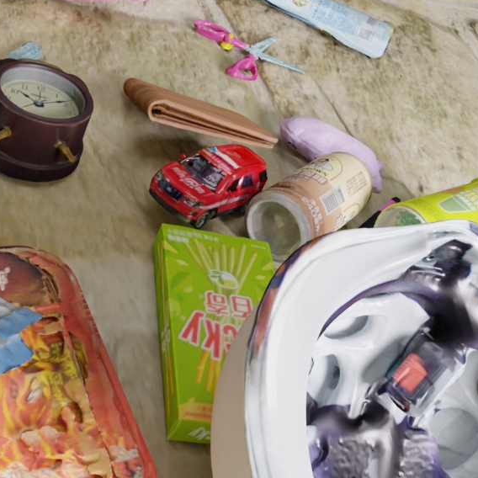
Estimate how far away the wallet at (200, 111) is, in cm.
65.5
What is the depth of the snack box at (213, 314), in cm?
50.6
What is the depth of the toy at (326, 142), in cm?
71.5
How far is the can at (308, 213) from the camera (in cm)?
61.9
